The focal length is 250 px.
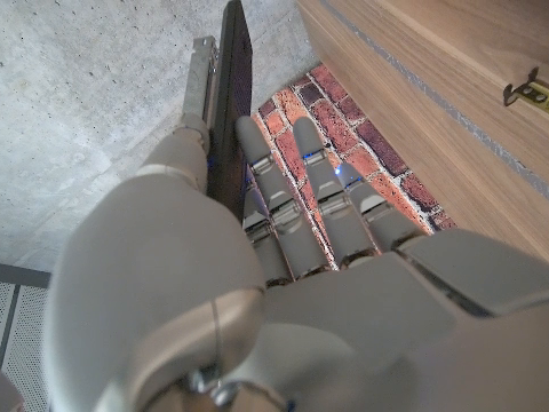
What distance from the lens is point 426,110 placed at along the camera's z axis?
394 millimetres

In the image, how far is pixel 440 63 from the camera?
0.310 m

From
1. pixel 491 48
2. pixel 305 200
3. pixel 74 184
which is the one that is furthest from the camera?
pixel 74 184

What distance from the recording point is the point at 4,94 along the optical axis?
2.207ft

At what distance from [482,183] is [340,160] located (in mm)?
356

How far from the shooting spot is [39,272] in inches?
46.70

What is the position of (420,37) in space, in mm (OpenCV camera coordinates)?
(177, -188, 321)

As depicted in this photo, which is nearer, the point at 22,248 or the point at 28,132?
the point at 28,132

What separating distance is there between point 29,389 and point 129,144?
978 millimetres

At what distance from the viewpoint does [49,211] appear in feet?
3.189

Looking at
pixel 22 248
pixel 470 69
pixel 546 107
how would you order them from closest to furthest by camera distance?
pixel 546 107, pixel 470 69, pixel 22 248

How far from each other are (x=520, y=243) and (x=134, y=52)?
0.911 meters

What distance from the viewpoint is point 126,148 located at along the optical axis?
89.5 cm

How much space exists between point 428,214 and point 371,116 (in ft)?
0.863

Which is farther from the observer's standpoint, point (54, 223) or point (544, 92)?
point (54, 223)

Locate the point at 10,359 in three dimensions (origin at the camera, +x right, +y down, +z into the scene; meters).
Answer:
(-1.039, 0.558, 0.960)

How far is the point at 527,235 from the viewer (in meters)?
0.321

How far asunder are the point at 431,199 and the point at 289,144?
15.90 inches

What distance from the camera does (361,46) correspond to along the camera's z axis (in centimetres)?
49.0

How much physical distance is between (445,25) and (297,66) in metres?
0.680

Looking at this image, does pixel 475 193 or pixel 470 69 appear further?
pixel 475 193

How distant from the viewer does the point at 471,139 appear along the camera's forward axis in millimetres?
327

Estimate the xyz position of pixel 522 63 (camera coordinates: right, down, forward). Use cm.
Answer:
(20.1, -10.6, 21.6)
